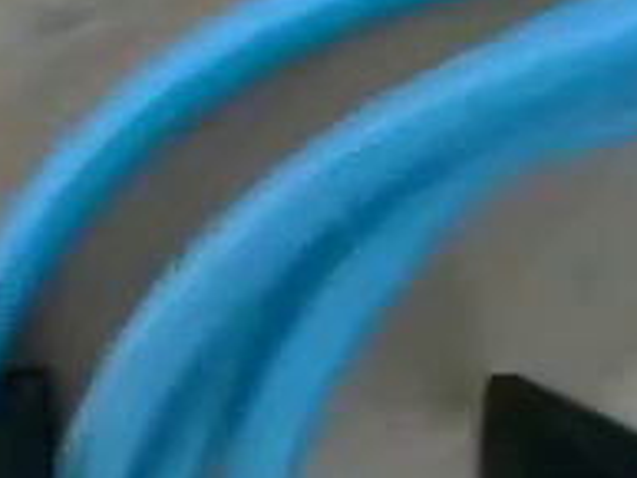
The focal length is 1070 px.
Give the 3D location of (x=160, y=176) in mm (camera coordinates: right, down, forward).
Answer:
(-13, -5, 83)

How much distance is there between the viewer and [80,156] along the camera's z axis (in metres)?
0.081

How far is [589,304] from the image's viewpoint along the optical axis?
0.095 m

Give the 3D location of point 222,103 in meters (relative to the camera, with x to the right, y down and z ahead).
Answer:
(-0.008, -0.010, 0.082)

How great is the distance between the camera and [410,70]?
0.282ft

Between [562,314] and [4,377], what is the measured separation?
0.049 meters

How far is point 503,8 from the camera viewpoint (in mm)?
84

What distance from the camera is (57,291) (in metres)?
0.085

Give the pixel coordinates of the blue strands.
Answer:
[480, 117]

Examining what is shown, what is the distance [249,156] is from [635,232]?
0.107 ft

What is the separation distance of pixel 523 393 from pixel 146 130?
0.043 metres

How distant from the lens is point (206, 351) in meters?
0.089

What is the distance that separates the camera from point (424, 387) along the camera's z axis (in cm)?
9.2

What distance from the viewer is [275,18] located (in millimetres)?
80
